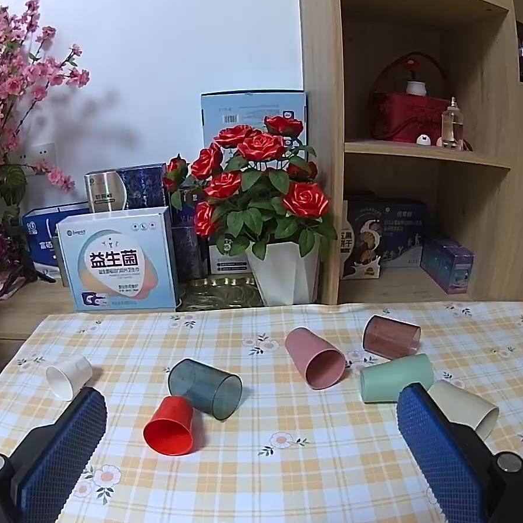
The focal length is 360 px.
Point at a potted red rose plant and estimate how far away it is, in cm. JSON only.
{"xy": [269, 205], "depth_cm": 63.4}
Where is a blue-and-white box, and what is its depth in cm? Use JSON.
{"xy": [119, 263], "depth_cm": 81.8}
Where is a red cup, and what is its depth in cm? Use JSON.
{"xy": [169, 425], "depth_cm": 46.3}
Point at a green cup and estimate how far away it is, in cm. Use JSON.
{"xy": [395, 378], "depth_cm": 48.5}
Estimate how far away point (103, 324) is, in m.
0.76
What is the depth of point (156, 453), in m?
0.44
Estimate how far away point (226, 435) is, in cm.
47.5
